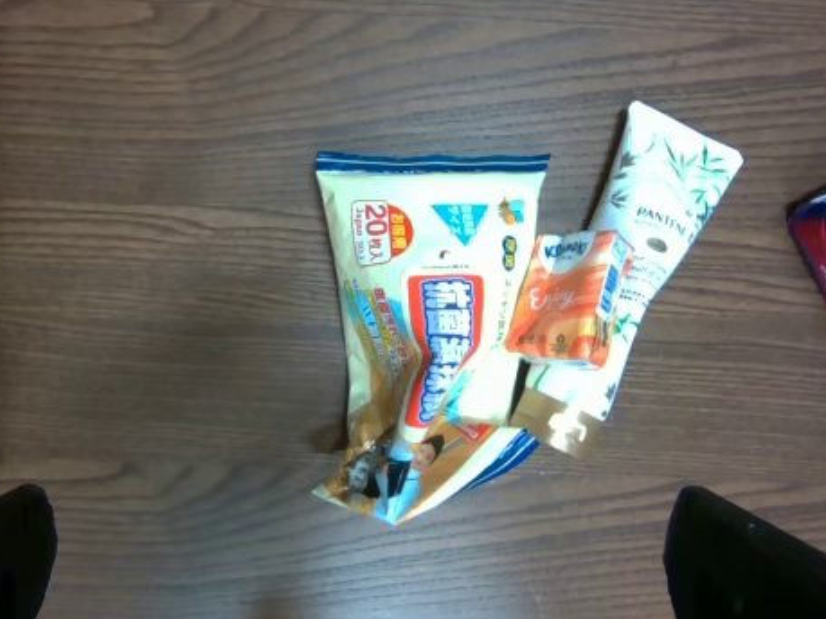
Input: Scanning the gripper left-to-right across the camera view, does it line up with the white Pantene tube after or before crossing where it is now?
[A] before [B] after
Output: B
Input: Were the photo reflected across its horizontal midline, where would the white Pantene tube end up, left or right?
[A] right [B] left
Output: A
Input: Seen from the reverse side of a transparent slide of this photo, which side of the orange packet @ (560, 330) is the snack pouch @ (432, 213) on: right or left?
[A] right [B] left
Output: A
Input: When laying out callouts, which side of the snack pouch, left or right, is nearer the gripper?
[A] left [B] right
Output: A
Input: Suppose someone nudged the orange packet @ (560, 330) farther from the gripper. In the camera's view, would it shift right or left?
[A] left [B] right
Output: B
